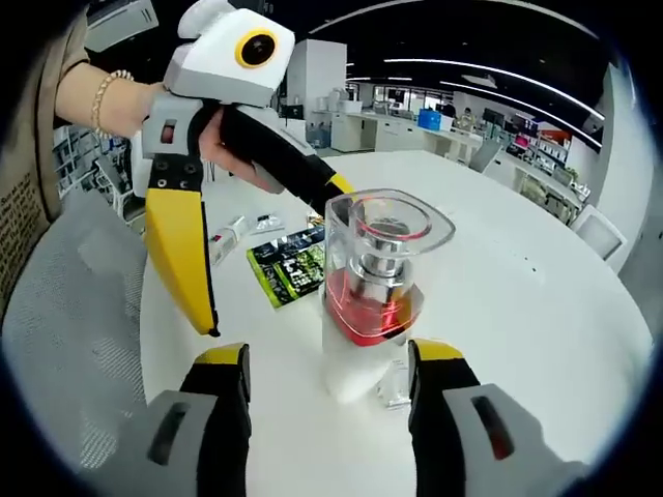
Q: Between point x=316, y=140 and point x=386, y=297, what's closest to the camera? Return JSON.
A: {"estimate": "point x=386, y=297"}
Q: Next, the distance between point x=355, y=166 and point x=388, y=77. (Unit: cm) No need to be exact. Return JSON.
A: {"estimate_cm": 564}
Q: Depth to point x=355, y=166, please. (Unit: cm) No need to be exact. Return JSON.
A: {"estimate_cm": 66}
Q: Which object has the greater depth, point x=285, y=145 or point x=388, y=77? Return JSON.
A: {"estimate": "point x=388, y=77"}
